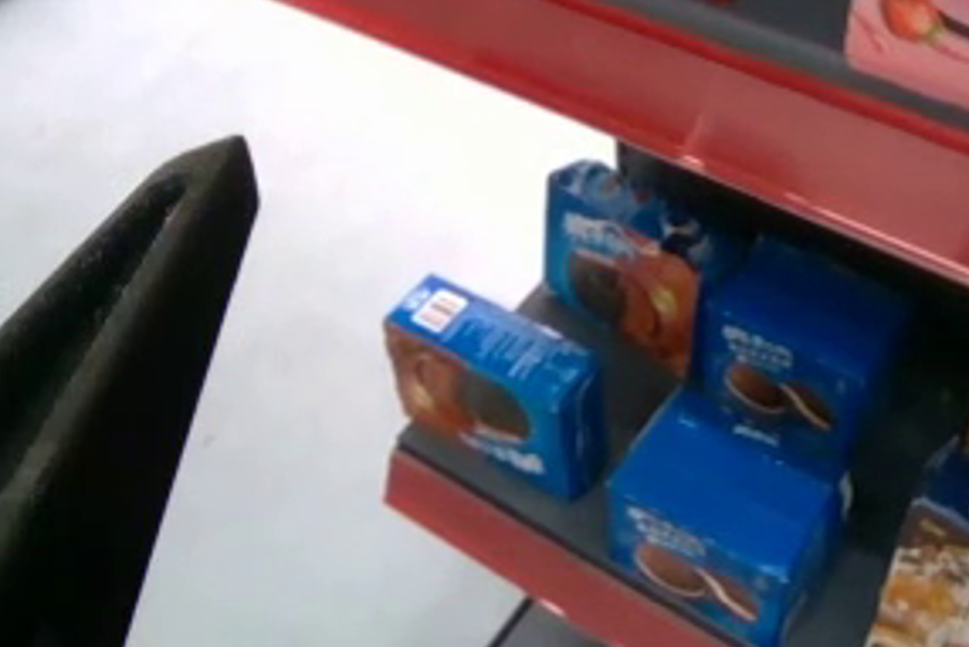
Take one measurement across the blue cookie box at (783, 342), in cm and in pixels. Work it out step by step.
Real size ≈ 11.9 cm
Edge pixels: (703, 305), (887, 391)
Size in pixels = √((887 - 703)² + (391 - 305)²) = 203 px
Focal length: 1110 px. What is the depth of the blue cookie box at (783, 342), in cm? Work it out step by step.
Depth = focal length · real size / size in pixels = 1110 · 11.9 / 203 = 65.1 cm
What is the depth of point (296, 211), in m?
1.532
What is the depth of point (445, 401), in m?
0.671
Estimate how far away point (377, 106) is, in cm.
167.0
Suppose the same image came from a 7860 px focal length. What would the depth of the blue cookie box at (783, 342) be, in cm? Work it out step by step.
Depth = focal length · real size / size in pixels = 7860 · 11.9 / 203 = 460.8 cm
